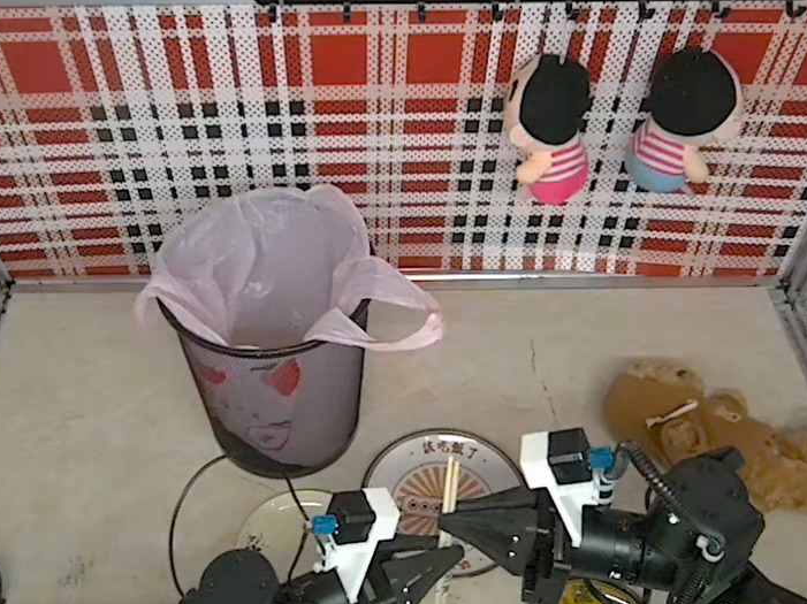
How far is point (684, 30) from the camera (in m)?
0.985
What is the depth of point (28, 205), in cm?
117.6
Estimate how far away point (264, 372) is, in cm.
85.6
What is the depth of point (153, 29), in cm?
97.7
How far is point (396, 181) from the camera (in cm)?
117.0
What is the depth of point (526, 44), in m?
1.000
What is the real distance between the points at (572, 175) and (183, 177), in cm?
51.9
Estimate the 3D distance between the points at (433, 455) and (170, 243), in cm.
40.2
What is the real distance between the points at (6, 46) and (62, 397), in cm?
43.3
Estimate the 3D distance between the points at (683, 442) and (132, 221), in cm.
79.3
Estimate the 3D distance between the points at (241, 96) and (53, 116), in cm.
23.9
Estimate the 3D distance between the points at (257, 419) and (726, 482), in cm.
49.8
